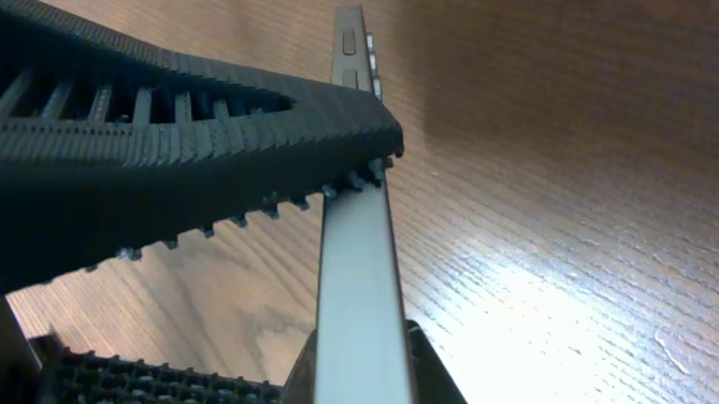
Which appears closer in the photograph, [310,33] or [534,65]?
[534,65]

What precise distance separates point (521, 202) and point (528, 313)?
0.142 feet

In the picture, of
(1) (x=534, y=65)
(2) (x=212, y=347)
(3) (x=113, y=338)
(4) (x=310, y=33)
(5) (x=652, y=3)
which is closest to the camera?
(5) (x=652, y=3)

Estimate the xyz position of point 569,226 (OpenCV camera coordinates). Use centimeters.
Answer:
(7.7, 0.9, 17.7)

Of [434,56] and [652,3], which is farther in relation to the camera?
[434,56]

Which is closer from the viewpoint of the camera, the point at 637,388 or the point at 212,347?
the point at 637,388

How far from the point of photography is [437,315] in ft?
0.684

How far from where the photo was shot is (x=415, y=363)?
7.6 cm

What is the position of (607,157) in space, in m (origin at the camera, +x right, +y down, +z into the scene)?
(0.088, -0.016, 0.170)

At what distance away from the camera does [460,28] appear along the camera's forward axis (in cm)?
20.2

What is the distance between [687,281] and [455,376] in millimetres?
95

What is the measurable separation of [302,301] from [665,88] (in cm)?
18.8

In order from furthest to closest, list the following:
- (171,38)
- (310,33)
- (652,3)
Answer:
(171,38)
(310,33)
(652,3)

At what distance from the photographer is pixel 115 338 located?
37.5 centimetres

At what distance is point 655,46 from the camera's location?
0.160m

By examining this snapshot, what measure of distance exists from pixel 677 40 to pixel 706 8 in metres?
0.012

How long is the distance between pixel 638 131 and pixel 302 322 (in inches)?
7.07

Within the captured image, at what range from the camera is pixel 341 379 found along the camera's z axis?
0.063 metres

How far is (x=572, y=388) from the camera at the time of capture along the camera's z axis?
17.6 cm

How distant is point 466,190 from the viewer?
201mm

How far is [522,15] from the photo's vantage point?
0.187 m

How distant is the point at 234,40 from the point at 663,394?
0.896 feet

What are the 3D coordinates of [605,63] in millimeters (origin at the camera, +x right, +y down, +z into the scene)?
(87, -49, 170)
